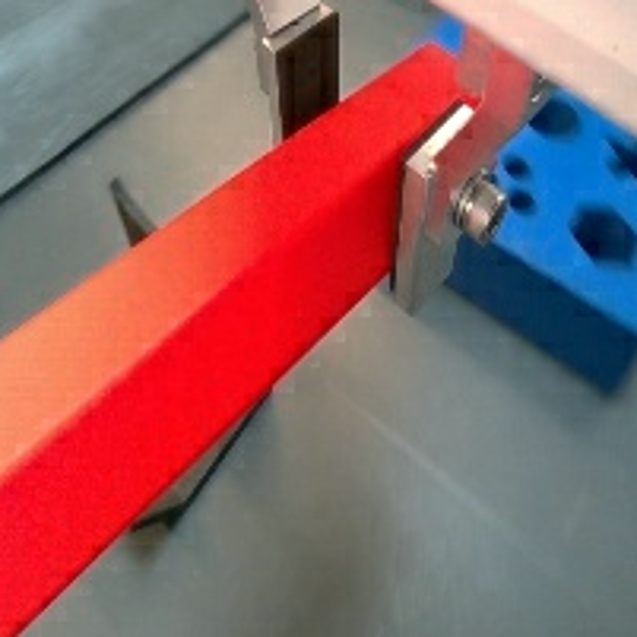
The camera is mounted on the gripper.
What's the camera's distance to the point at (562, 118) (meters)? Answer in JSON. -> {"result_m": 0.382}
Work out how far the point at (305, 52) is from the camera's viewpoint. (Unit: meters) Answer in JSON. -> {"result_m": 0.141}
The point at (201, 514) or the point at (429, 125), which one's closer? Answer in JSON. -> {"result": "point at (429, 125)"}
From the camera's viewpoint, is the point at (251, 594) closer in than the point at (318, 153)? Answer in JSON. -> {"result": false}
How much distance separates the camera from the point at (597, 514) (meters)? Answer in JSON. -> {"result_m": 0.275}
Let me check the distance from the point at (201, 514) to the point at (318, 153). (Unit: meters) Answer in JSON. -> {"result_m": 0.210}
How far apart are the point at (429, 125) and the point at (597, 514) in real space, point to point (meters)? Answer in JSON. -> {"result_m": 0.230}
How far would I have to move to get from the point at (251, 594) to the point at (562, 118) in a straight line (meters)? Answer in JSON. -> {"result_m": 0.344}
